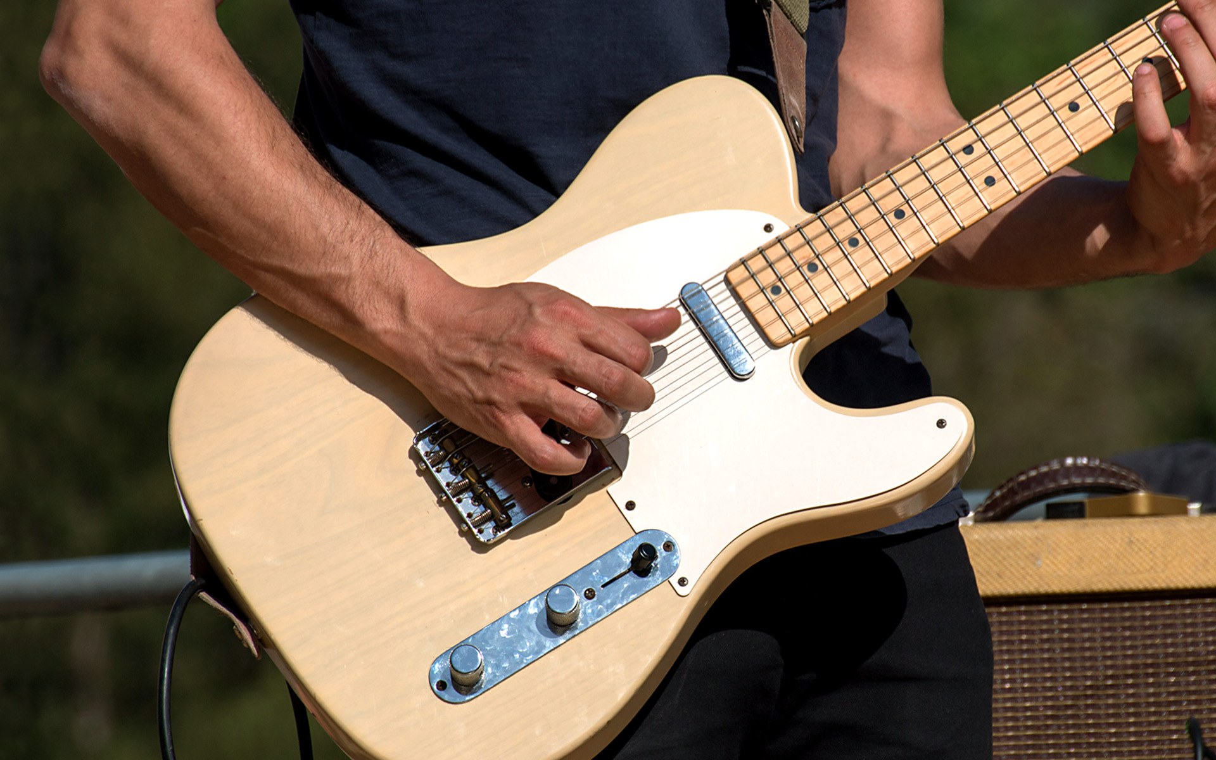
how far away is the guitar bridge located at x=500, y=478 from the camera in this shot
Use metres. 0.944 m
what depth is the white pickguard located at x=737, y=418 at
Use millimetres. 953 mm
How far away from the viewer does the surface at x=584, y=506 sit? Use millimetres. 946 mm
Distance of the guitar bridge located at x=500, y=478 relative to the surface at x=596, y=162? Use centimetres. 20.0 cm
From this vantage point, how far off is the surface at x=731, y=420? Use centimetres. 95.3 cm
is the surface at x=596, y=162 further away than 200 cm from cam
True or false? false
